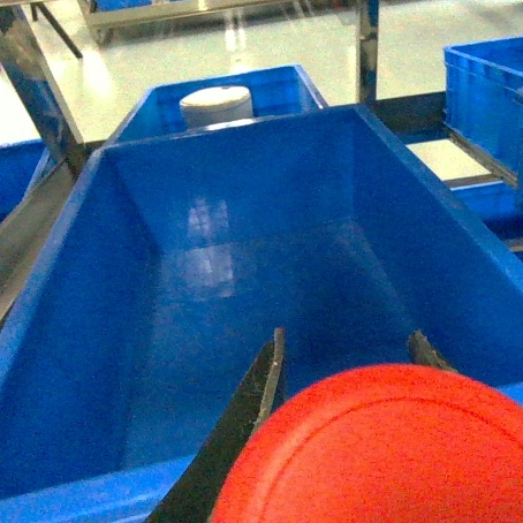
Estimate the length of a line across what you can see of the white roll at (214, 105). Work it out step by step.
Real span ~ 13.5 cm
Edges: (182, 112), (251, 98)
Span in pixels = sqrt((251 - 182)**2 + (112 - 98)**2) = 70 px
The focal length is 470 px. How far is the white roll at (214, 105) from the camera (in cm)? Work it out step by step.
Distance = focal length * real span / span in pixels = 470 * 13.5 / 70 = 90.6 cm
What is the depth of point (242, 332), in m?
0.54
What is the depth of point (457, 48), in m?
0.97
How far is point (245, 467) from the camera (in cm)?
6.1
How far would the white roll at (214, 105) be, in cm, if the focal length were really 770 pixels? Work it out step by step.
Distance = focal length * real span / span in pixels = 770 * 13.5 / 70 = 148.5 cm
